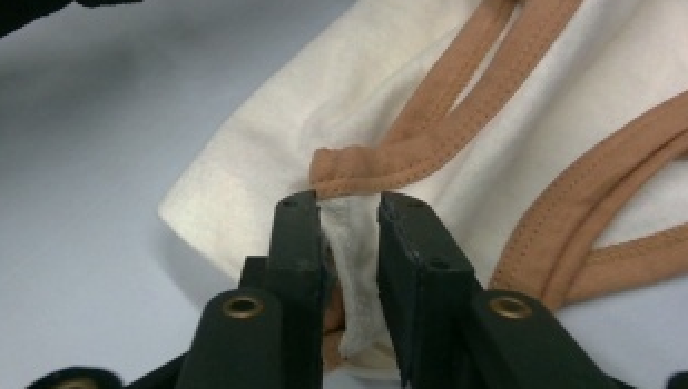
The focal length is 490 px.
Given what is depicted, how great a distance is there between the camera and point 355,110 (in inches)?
6.29

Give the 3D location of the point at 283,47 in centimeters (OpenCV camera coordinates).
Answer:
(-2.3, -5.5, 18.2)

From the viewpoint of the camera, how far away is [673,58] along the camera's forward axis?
0.492 feet

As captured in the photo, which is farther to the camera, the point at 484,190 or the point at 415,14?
the point at 415,14

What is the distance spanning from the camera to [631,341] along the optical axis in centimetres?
11.8

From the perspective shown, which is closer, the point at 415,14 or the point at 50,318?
the point at 50,318

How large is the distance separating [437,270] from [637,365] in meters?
0.070

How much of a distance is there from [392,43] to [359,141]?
0.042m

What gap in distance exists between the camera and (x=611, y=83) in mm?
136

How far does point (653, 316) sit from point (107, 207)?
16.1 centimetres

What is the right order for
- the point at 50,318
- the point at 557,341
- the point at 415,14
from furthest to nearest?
1. the point at 415,14
2. the point at 50,318
3. the point at 557,341

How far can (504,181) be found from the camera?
0.388 ft

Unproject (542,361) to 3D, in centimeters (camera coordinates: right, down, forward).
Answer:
(2.5, 2.2, 6.4)

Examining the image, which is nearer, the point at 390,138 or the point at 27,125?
the point at 390,138

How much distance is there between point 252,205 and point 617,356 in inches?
3.77

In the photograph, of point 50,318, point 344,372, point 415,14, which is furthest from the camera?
point 415,14

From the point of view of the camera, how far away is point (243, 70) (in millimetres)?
180

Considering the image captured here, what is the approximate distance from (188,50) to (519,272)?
0.149m

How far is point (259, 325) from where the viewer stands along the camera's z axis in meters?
0.066

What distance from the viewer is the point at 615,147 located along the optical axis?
11.4 cm

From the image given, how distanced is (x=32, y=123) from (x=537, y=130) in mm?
183

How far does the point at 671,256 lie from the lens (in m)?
0.124

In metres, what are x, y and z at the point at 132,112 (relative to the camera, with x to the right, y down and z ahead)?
(-0.080, -0.031, 0.178)
